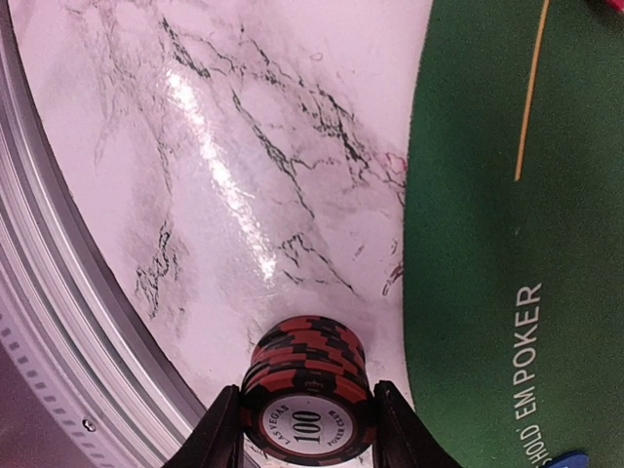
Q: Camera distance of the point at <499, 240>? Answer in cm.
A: ~9.8 centimetres
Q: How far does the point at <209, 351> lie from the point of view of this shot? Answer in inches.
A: ~4.9 inches
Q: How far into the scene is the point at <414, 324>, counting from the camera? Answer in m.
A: ~0.109 metres
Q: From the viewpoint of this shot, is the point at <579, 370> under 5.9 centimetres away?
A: no
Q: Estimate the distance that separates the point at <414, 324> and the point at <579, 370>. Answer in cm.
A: ~9.1 centimetres
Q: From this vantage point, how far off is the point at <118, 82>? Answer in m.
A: ~0.101 metres
